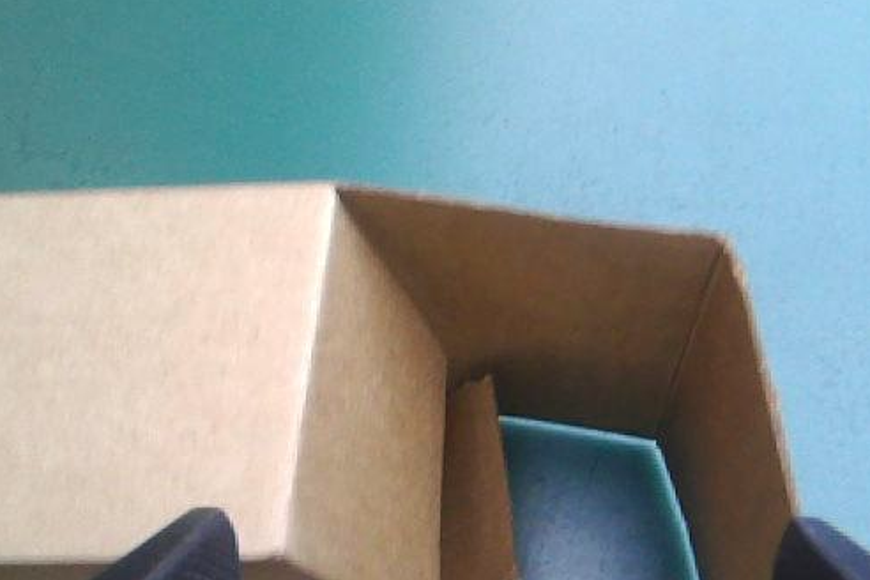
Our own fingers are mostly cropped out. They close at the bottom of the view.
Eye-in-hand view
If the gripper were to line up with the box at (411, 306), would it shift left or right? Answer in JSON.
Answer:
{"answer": "left"}
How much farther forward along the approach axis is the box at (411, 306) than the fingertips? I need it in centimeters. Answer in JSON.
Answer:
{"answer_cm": 18.1}
